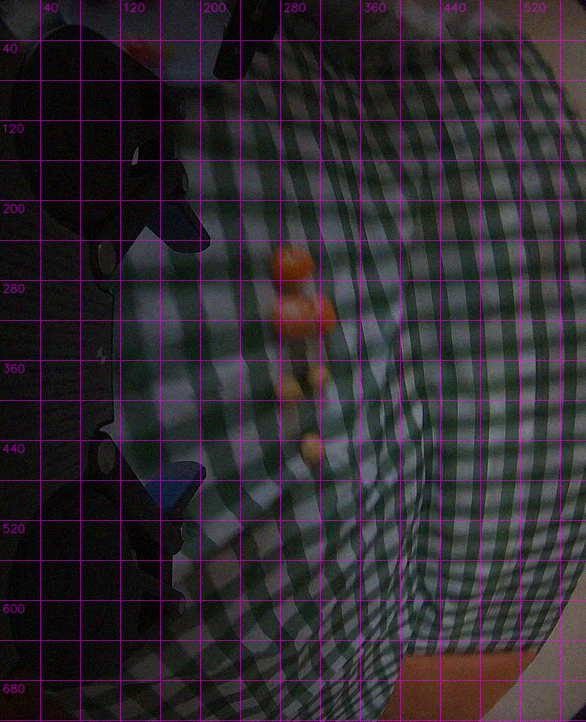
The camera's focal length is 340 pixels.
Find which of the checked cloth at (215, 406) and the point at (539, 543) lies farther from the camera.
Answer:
the point at (539, 543)
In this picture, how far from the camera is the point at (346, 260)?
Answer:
38.1 cm
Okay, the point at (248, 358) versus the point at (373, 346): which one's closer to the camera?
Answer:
the point at (248, 358)
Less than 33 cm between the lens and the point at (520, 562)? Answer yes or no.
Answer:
no
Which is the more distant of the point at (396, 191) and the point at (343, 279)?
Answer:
the point at (396, 191)
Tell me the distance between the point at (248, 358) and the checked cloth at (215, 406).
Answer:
5.2 cm
